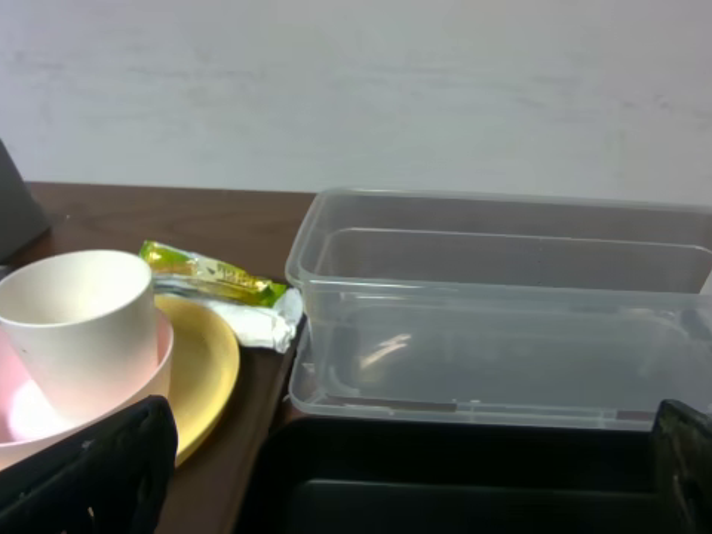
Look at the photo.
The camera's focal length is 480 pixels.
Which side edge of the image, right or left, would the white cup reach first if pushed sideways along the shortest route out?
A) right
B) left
B
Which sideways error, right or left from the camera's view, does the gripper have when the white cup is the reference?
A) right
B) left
A
